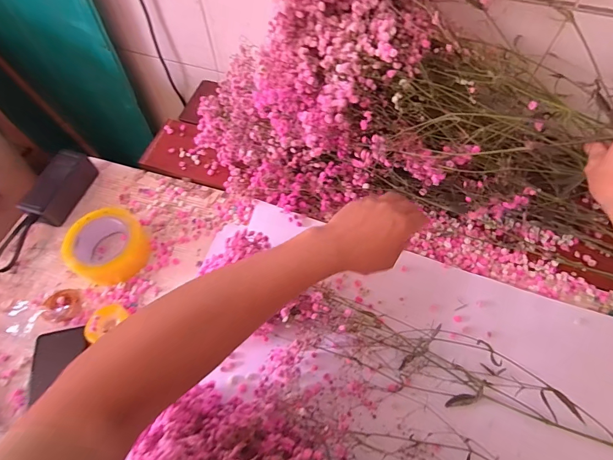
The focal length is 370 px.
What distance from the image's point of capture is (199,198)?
0.658 m

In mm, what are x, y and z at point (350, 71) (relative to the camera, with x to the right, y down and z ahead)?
(61, -220, 509)

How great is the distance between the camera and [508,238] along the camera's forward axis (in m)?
0.600

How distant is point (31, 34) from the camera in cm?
99.5

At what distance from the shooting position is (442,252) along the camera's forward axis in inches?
23.22

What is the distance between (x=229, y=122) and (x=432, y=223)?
0.395 meters

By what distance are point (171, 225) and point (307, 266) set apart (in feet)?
1.197

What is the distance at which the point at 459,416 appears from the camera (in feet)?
1.534

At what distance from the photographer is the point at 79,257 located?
0.582 m

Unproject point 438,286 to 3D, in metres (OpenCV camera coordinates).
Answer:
(0.199, 0.086, 0.551)

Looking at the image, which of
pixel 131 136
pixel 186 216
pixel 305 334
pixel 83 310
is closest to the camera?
pixel 305 334

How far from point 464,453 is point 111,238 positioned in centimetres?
61.2

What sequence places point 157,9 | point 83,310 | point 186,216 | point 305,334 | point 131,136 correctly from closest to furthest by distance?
point 305,334, point 83,310, point 186,216, point 157,9, point 131,136

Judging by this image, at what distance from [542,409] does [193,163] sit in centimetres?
66.2

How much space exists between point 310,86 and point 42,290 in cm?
52.9

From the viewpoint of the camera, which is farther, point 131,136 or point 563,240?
point 131,136

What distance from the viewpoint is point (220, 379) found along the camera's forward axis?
499mm

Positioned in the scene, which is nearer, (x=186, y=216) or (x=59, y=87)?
(x=186, y=216)

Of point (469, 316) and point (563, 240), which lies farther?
point (563, 240)

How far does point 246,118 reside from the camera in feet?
2.087

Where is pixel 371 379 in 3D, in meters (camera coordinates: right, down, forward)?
(0.086, 0.199, 0.486)

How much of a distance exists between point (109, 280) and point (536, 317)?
651 mm

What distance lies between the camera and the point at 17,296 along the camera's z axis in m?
0.583
